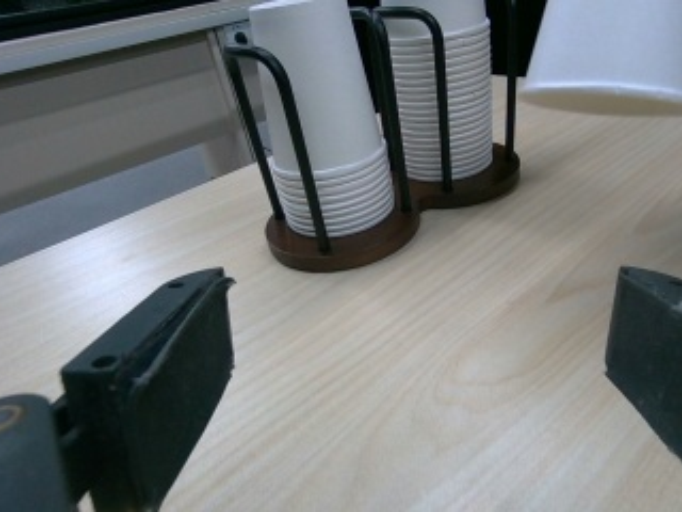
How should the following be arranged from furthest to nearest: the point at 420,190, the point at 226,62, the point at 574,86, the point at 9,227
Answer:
1. the point at 9,227
2. the point at 420,190
3. the point at 226,62
4. the point at 574,86

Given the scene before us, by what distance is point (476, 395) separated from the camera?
0.184 metres

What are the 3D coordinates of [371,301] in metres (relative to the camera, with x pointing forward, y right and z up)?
(0.248, 0.017, -0.025)

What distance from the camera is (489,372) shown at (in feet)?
0.632

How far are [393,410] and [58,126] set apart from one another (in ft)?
4.801

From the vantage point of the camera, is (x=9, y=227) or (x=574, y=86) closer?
(x=574, y=86)

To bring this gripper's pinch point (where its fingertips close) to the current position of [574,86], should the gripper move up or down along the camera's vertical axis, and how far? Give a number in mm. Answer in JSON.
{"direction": "up", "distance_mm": 72}

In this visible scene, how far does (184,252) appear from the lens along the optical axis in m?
0.333

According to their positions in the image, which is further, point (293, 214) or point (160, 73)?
point (160, 73)

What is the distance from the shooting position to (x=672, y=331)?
72 mm

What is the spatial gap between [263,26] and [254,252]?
0.456ft

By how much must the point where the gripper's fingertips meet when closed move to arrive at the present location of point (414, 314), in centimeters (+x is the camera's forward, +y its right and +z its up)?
(12.2, 1.7, -2.3)

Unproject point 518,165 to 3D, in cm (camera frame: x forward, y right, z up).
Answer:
(33.1, 13.2, 6.7)

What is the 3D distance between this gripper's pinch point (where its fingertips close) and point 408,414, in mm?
92

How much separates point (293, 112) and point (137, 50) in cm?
134.5

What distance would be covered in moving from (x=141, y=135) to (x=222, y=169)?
450 mm

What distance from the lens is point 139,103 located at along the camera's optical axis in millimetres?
1414

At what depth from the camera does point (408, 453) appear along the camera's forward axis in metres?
0.169

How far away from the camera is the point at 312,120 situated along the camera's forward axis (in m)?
0.256

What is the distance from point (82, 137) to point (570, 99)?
1.483m

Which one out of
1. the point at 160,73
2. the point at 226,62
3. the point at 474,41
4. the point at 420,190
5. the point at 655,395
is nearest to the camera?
the point at 655,395

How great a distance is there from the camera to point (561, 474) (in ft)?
0.493

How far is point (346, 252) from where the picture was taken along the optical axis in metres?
0.274

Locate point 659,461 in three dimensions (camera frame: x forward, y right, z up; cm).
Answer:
(14.6, 10.8, -7.0)

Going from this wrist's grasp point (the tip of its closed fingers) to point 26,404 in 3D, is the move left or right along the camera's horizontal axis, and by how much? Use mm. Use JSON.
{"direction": "left", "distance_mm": 61}

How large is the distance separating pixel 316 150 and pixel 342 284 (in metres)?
0.078

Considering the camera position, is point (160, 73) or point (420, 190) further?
point (160, 73)
